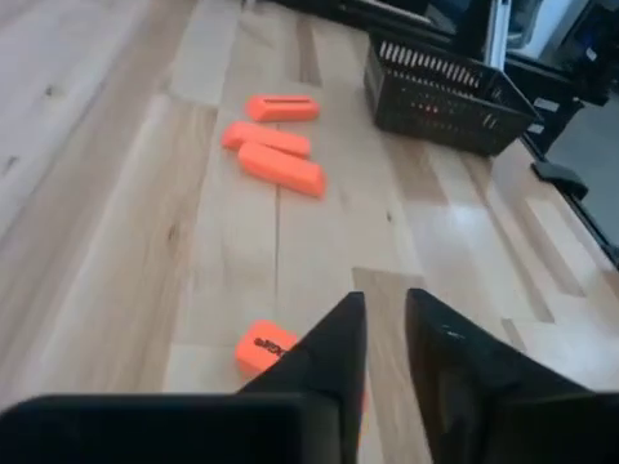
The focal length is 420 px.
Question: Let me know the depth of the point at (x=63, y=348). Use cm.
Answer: approx. 16.8 cm

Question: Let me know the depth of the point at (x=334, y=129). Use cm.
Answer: approx. 34.5 cm

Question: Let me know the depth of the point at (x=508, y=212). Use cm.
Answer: approx. 32.7 cm

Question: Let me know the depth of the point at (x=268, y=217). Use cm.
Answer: approx. 24.9 cm

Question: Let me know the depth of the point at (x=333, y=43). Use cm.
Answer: approx. 49.4 cm

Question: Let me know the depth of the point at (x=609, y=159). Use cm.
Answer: approx. 266.4 cm

